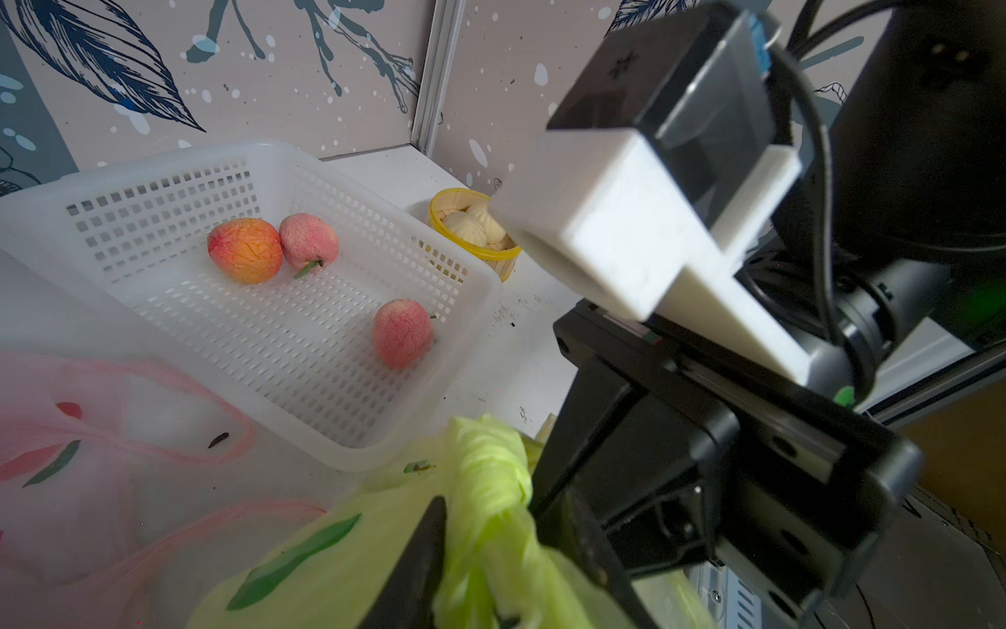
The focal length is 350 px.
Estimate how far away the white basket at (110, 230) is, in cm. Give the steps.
Actual size ≈ 35.6 cm
Edge pixels: (100, 169), (444, 389)
Size in the image = sqrt((444 - 100)^2 + (389 - 169)^2) = 408 px
Depth = focal length * actual size / size in the image = 350 * 35.6 / 408 = 30.5 cm
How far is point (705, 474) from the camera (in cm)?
9.5
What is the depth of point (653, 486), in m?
0.094
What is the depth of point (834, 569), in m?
0.093
